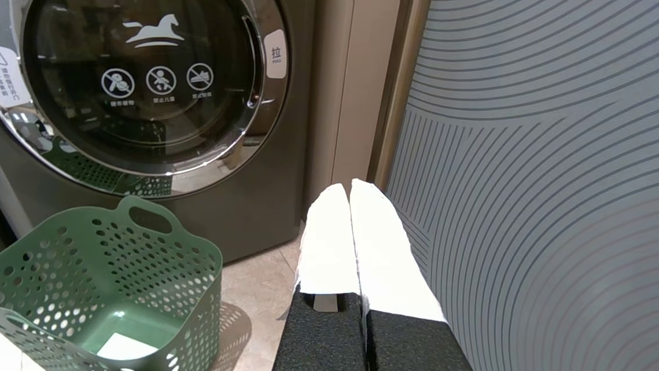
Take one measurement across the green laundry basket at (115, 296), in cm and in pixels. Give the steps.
Real size ≈ 45.5 cm
Opposite edges: (29, 233), (210, 367)
Apparent size = √((210 - 29)² + (367 - 233)²) = 225 px
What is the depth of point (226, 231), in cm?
102.0
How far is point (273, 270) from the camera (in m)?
1.110
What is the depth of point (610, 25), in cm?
33.7
